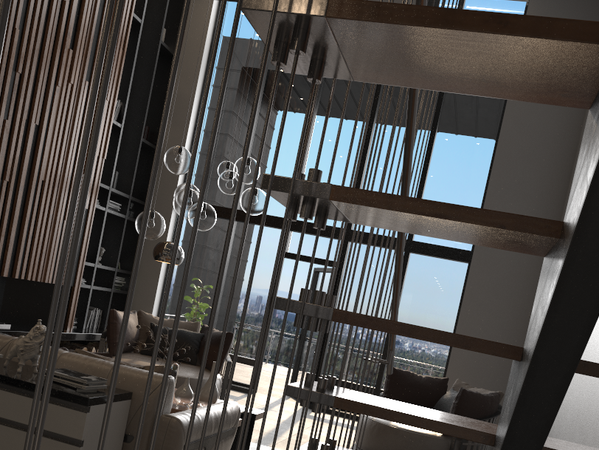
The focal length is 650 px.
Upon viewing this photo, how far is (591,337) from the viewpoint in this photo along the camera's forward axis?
4115 mm

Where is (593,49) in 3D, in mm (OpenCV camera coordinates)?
(405, -236, 941)

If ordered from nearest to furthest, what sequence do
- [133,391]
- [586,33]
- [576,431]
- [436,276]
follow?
1. [586,33]
2. [133,391]
3. [576,431]
4. [436,276]

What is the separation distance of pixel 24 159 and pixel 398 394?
4.69 metres

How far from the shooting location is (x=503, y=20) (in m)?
0.96

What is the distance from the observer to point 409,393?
708 cm

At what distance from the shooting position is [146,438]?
3.29 meters

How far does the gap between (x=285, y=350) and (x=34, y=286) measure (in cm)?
700

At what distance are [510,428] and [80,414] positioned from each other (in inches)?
90.8

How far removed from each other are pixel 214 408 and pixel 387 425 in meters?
2.89

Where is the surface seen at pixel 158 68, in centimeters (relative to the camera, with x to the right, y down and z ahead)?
(-204, -221, 996)

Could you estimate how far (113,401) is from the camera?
3.16 m

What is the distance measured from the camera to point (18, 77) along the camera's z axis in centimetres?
677

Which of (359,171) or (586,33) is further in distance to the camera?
(359,171)

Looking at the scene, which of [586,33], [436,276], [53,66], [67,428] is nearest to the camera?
[586,33]

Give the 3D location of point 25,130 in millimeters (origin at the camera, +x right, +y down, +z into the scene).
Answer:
(-2793, -934, 6940)

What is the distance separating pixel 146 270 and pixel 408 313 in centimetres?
384

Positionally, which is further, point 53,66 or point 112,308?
point 112,308

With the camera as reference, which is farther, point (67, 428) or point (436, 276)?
point (436, 276)

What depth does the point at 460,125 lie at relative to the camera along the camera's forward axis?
29.4 ft

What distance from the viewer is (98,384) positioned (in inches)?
125

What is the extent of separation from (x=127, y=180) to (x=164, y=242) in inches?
113

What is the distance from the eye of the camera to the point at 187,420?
3355mm
